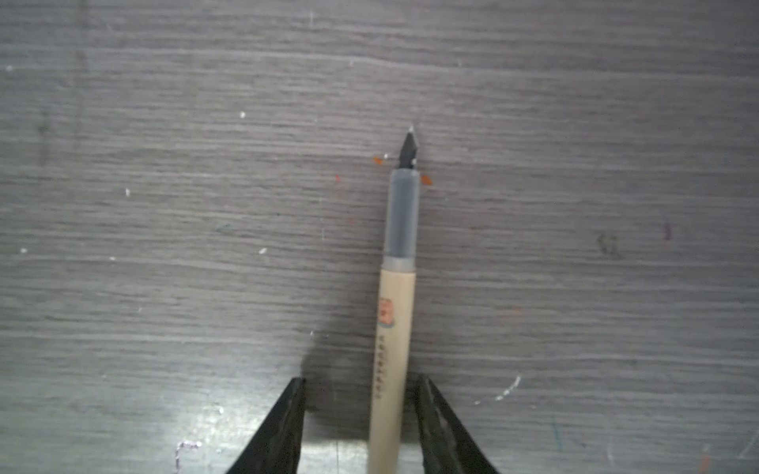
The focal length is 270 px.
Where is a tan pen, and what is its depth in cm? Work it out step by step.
Position in the image: (399, 257)
Edges: (378, 299), (412, 302)
Span in pixels = √((412 − 378)² + (302 − 299)²) = 34 px
Physical span ≈ 1.1 cm
Depth = focal length × physical span ÷ span in pixels = 270 × 1.1 ÷ 34 = 8.7 cm
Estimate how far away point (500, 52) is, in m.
0.10
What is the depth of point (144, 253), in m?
0.10
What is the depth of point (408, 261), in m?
0.09
